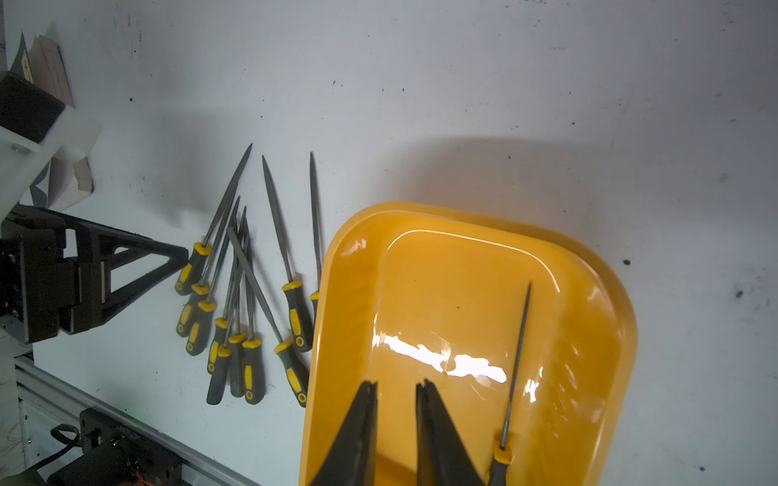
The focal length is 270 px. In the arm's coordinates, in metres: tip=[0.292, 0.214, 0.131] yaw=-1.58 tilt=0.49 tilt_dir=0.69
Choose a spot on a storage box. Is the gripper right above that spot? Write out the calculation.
Storage box: at (442, 295)
Spot straight below the gripper: (444, 296)
Offset right in the picture ≈ -0.002 m
Offset up in the picture ≈ 0.001 m
Picture right, in the arm's axes = (cos(yaw), sin(yaw)) = (cos(-1.58), sin(-1.58)) = (-0.009, -1.000)
Picture up, in the arm's axes = (-sin(yaw), cos(yaw)) = (1.000, -0.009)
Move = offset right · picture right + offset up · picture up = -0.002 · (-0.009, -1.000) + 0.001 · (1.000, -0.009) = (0.001, 0.002) m
Target = tip + move = (0.292, 0.214) + (0.001, 0.002) = (0.293, 0.216) m
Distance to move = √(0.001² + 0.002²) = 0.002 m
Lined up (within 0.02 m)? 0.002 < 0.02, so yes
